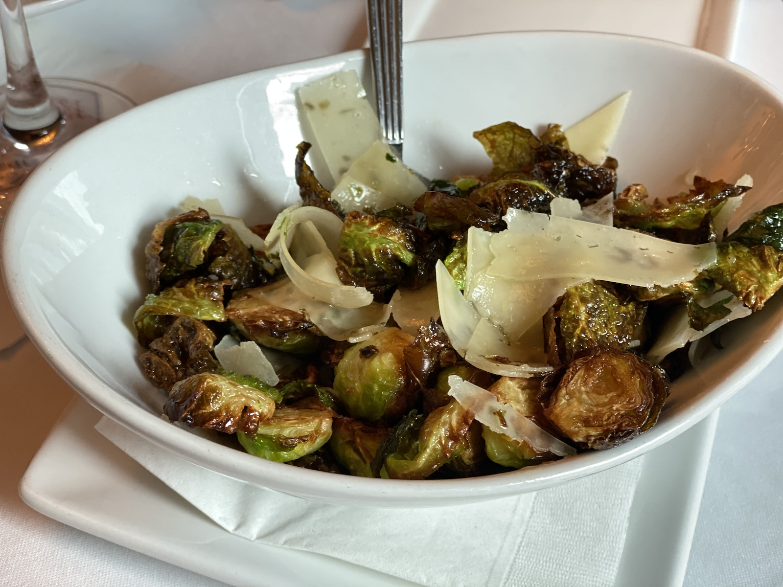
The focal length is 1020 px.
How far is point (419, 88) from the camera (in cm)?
36.8
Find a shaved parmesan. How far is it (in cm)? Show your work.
Pixel: (590, 252)
Edges: (490, 244), (714, 263)
Span in the image = √((714 - 490)² + (263 - 244)²) = 225 px
Physical span ≈ 6.2 cm
Depth = focal length × physical span / span in the image = 1020 × 6.2 / 225 = 28.1 cm
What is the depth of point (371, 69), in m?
0.361
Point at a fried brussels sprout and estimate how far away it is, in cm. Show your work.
Pixel: (673, 207)
Edges: (614, 217), (748, 188)
Span in the image = √((748 - 614)² + (217 - 188)²) = 137 px
Physical span ≈ 4.1 cm
Depth = focal length × physical span / span in the image = 1020 × 4.1 / 137 = 30.5 cm
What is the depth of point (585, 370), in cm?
25.7
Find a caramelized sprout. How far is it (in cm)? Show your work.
Pixel: (218, 404)
Edges: (168, 398), (274, 410)
Span in the image = √((274 - 168)² + (410 - 398)²) = 107 px
Physical span ≈ 2.7 cm
Depth = focal length × physical span / span in the image = 1020 × 2.7 / 107 = 25.7 cm
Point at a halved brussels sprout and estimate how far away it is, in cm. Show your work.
Pixel: (605, 398)
Edges: (544, 409), (666, 386)
Span in the image = √((666 - 544)² + (409 - 386)²) = 124 px
Physical span ≈ 3.1 cm
Depth = focal length × physical span / span in the image = 1020 × 3.1 / 124 = 25.5 cm
